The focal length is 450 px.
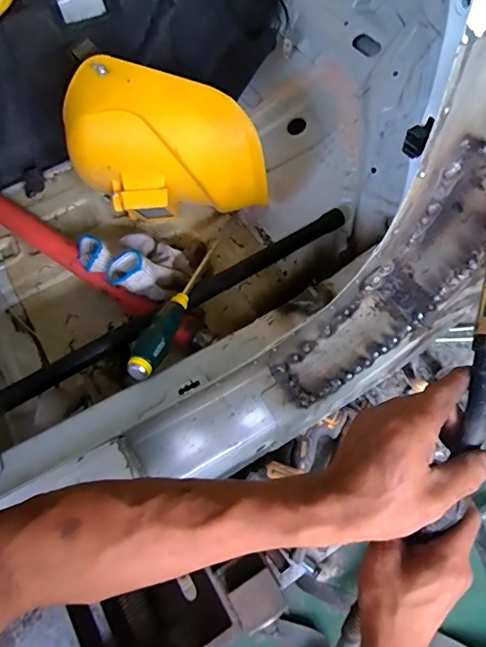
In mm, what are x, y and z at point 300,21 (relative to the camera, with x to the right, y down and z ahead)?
(104, -549, 814)

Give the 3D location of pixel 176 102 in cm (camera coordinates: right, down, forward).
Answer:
(-8.4, -27.9, 56.7)

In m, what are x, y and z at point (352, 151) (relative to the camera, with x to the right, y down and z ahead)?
(0.174, -0.275, 0.716)

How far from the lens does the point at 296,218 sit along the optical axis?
2.370 ft

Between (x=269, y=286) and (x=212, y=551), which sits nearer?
(x=212, y=551)

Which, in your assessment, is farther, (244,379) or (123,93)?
(123,93)

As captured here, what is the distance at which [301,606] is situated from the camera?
4.004 feet

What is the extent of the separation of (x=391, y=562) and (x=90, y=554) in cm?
22.1

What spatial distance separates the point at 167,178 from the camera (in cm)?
61.3

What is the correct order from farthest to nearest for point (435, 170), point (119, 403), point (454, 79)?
point (119, 403), point (435, 170), point (454, 79)

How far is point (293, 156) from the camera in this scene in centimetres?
76.2

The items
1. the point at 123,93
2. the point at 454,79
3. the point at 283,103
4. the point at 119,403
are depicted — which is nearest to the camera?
the point at 454,79

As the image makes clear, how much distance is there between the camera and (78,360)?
0.525 metres

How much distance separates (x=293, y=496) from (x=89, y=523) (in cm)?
14.4

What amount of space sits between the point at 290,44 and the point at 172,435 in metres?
0.715

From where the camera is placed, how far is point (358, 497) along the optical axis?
29.6cm

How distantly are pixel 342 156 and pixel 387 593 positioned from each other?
24.24 inches

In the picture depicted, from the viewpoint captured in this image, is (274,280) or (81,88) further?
(274,280)

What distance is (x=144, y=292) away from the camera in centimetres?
59.5

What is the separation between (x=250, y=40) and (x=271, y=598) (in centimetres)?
94.5

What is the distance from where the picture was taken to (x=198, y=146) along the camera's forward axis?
58.8cm

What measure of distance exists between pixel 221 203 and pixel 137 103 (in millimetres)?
164

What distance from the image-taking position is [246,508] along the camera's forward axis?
31.1 cm
